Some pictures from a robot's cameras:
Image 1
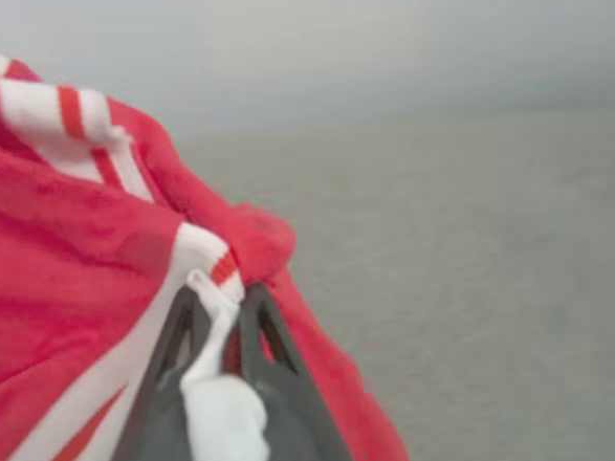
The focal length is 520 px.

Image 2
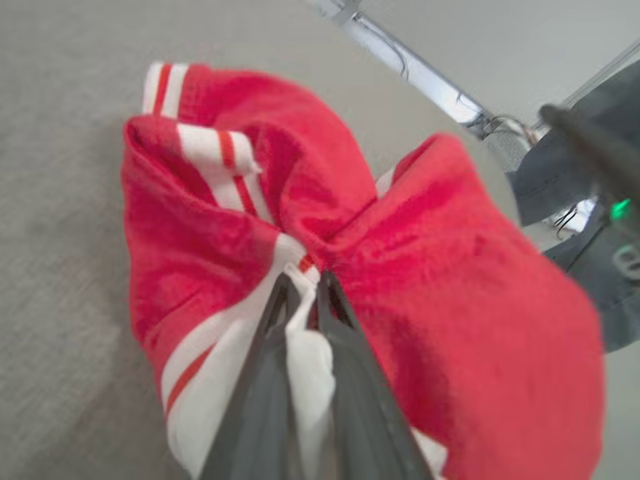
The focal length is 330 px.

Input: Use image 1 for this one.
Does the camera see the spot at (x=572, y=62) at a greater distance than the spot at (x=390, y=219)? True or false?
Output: True.
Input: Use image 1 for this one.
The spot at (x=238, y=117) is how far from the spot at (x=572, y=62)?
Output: 39.4 centimeters.
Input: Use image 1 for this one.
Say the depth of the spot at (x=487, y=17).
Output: 52.5 centimeters.
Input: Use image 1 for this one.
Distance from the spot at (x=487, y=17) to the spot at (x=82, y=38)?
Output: 38.0 centimeters.
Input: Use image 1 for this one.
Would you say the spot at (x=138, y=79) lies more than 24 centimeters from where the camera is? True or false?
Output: True.
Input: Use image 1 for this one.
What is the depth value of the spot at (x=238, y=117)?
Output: 49.6 centimeters.
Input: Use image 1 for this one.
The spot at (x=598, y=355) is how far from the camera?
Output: 32.4 centimeters.
